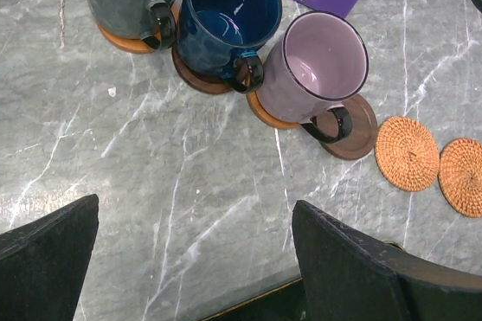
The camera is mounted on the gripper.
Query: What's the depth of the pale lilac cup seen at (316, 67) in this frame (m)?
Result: approx. 0.39 m
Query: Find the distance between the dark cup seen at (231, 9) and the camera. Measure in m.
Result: approx. 0.36 m
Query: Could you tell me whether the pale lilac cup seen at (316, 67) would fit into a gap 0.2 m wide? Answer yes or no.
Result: yes
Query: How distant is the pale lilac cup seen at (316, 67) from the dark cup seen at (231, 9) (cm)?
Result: approx. 12 cm
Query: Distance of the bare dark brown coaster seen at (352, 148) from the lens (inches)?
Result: approx. 16 in
